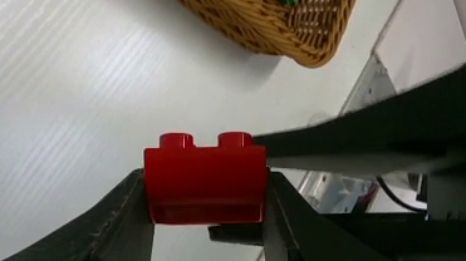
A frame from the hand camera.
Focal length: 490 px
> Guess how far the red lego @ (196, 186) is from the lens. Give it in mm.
127 millimeters
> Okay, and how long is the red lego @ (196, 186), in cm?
3.1 centimeters
